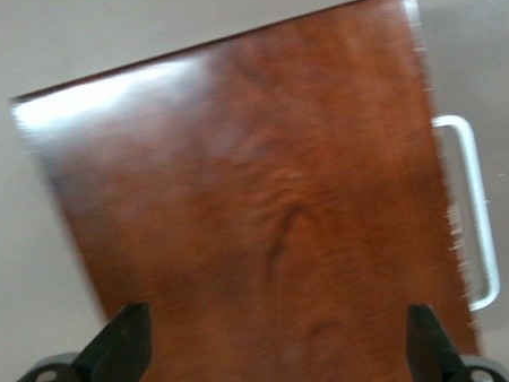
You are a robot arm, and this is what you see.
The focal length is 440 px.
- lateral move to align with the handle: right: 18 cm
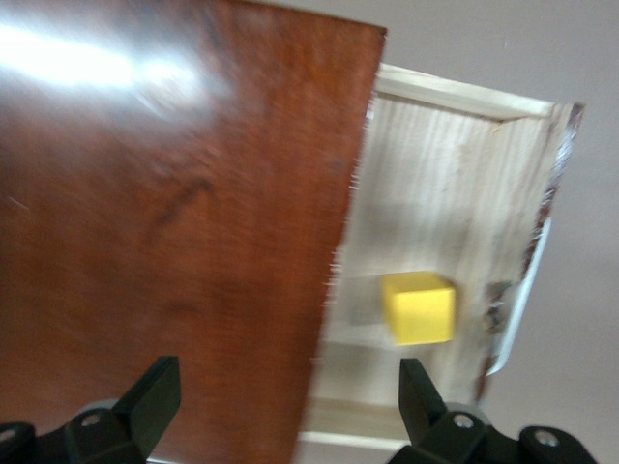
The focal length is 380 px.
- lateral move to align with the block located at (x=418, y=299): right: 10 cm
